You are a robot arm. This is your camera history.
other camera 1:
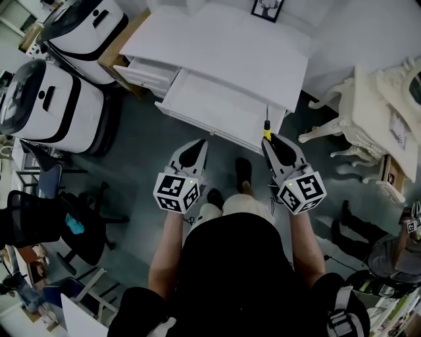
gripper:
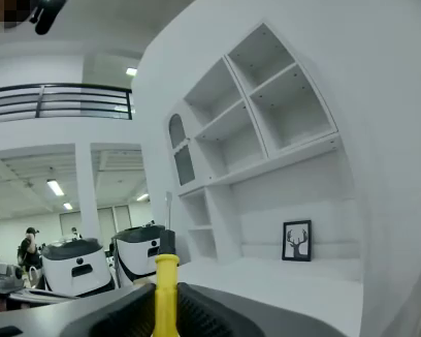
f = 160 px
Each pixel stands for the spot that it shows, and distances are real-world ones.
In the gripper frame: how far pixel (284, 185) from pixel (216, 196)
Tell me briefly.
Pixel (284, 185) and pixel (216, 196) are 1.4 ft apart.
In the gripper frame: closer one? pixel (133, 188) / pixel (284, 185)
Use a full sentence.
Of pixel (133, 188) and pixel (284, 185), the shallower in depth is pixel (284, 185).
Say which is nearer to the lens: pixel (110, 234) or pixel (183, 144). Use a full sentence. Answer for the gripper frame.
Comparing how far pixel (110, 234) and pixel (183, 144) are from the camera, the nearer is pixel (183, 144).
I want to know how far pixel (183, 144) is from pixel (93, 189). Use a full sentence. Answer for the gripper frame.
The vector from pixel (183, 144) to pixel (93, 189) has a length of 4.9 ft.
